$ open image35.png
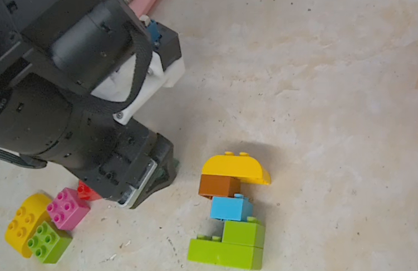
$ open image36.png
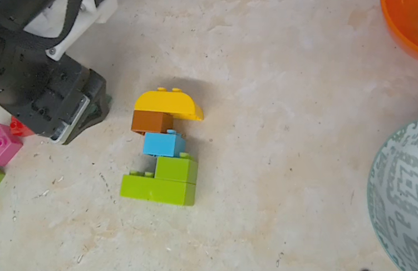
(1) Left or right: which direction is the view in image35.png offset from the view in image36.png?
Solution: left
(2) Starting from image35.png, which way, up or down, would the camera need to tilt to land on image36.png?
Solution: down
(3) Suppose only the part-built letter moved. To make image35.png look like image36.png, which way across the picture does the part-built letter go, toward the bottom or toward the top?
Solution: toward the top
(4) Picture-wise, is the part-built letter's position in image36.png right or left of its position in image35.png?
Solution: left
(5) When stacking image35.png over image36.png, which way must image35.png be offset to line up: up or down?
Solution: up
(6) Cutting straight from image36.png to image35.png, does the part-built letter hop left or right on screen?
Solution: right
